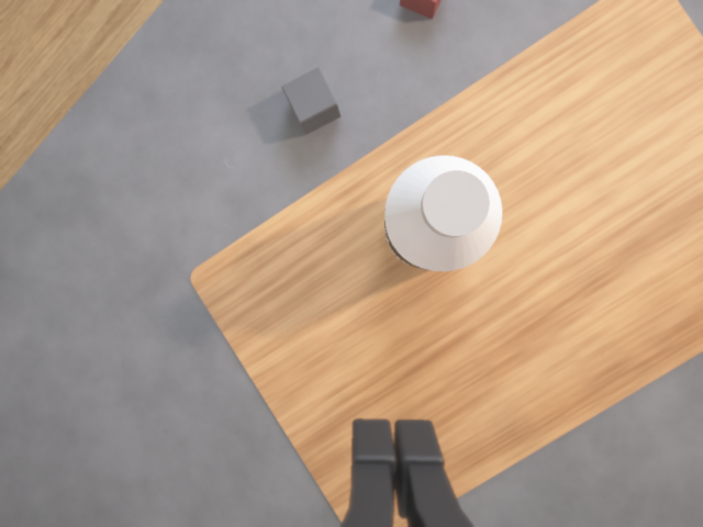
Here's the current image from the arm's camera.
> Which has the lower depth value, the spot at pixel (x=293, y=38) or the bottle at (x=444, y=213)?
The bottle at (x=444, y=213).
> Give me the depth of the spot at pixel (x=319, y=147). (Unit: inches)
14.5 in, roughly.
> Estimate the camera's range to the block at (x=311, y=101). (Unit: inches)
Somewhere near 13.3 in.
> Checking: how far is the bottle at (x=444, y=213) from the spot at pixel (x=691, y=382) in inches?
About 11.1 in.
> Need depth of the spot at pixel (x=413, y=23) from the camera. (Unit: inches)
It's 14.3 in away.
> How much distance separates the camera from the spot at pixel (x=188, y=209) in inches?
Estimated at 14.8 in.
> Camera-to-spot at pixel (x=532, y=507) range in inches?
14.1 in, roughly.
